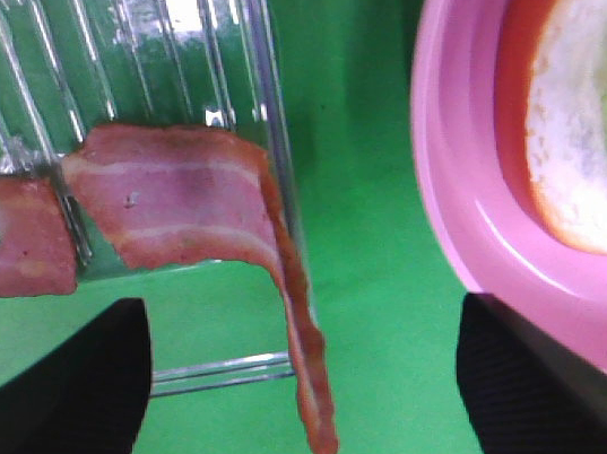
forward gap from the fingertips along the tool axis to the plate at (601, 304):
6.0 centimetres
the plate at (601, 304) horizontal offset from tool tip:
right: 10.2 centimetres
